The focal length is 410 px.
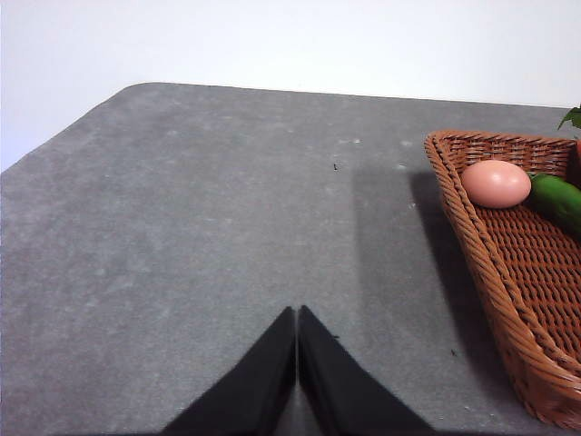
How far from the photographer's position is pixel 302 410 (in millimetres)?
223

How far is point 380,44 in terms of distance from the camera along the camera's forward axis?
2.200ft

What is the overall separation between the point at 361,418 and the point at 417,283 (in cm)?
25.5

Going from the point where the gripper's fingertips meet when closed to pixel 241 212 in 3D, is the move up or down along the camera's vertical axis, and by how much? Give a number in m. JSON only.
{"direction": "up", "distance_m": 0.036}

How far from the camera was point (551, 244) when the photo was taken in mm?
341

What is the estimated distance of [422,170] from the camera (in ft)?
1.561

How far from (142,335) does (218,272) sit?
0.236 ft

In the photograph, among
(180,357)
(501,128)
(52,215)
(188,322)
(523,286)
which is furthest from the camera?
(501,128)

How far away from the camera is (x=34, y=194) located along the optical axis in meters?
0.391

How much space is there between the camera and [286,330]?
10.5 centimetres

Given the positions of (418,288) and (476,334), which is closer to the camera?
(476,334)

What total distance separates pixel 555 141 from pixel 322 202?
232 millimetres

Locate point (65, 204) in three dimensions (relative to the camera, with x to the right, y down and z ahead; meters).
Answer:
(-0.211, -0.012, 0.378)

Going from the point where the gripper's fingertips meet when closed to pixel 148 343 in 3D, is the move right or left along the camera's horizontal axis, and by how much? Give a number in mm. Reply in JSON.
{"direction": "left", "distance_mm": 92}

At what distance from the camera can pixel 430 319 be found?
28.1 cm

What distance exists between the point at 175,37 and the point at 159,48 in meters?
0.034

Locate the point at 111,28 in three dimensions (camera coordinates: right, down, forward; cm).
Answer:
(-30.2, -30.9, 67.3)

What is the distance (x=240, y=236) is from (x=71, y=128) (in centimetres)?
32.8

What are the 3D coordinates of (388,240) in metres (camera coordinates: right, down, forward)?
(0.078, 0.019, 0.357)

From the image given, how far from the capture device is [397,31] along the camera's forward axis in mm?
658

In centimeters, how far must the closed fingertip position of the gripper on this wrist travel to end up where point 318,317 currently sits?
16.0

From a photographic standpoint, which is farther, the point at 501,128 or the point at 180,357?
the point at 501,128

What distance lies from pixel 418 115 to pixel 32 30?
64.1cm

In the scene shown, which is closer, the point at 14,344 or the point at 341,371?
the point at 341,371

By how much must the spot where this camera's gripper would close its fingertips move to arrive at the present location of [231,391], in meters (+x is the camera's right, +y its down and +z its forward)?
(-0.013, 0.003, -0.045)

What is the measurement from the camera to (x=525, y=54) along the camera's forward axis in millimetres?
667

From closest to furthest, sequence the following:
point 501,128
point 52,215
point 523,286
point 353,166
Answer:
point 523,286 → point 52,215 → point 353,166 → point 501,128
